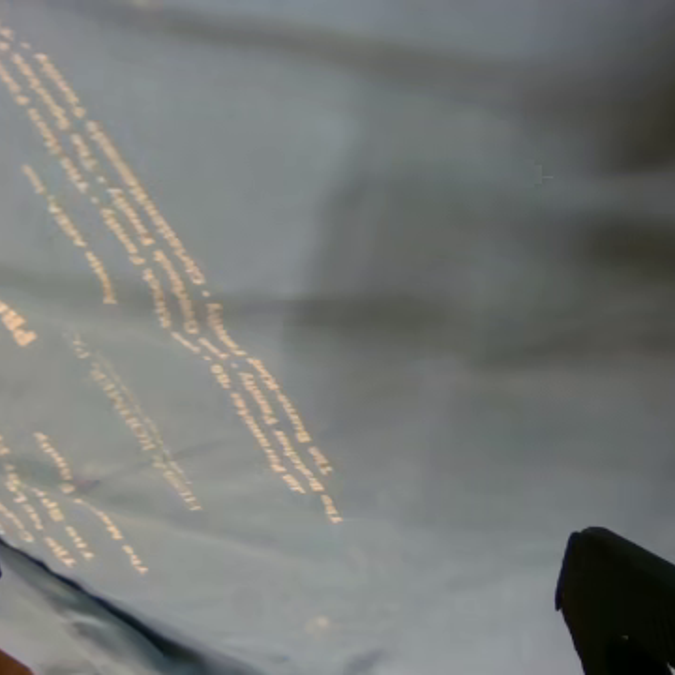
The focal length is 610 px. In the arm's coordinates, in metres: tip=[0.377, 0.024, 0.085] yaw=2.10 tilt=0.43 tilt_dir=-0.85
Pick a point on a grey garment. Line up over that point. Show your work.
Grey garment: at (518, 205)
Going straight down, the gripper lands at: (416, 313)
Gap right in the picture ≈ 0.021 m
Gap up in the picture ≈ 0.034 m
Picture right, in the arm's axes = (cos(yaw), sin(yaw)) = (cos(2.10), sin(2.10)) = (-0.505, 0.863)
Picture up, in the arm's axes = (-sin(yaw), cos(yaw)) = (-0.863, -0.505)
Move = gap right × picture right + gap up × picture up = 0.021 × (-0.505, 0.863) + 0.034 × (-0.863, -0.505) = (-0.040, 0.001) m
Target = tip + move = (0.377, 0.024) + (-0.040, 0.001) = (0.337, 0.025) m
Distance to move = √((-0.040)² + 0.001²) = 0.040 m
Already lined up (within 0.02 m)? 0.040 ≥ 0.02, so no
